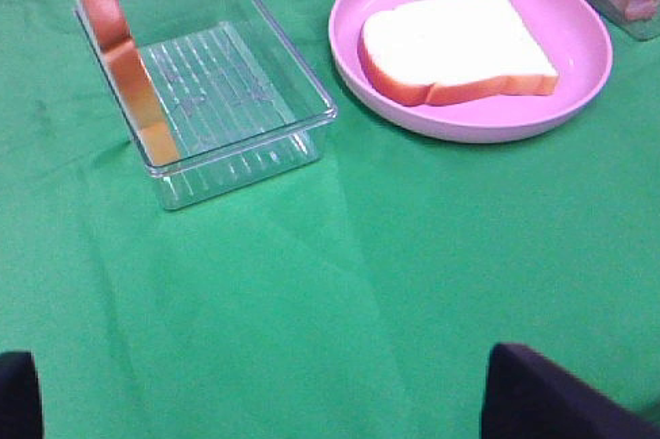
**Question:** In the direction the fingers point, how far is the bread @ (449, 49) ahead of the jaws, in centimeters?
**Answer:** approx. 41.9 cm

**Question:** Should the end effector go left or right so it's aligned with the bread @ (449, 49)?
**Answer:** right

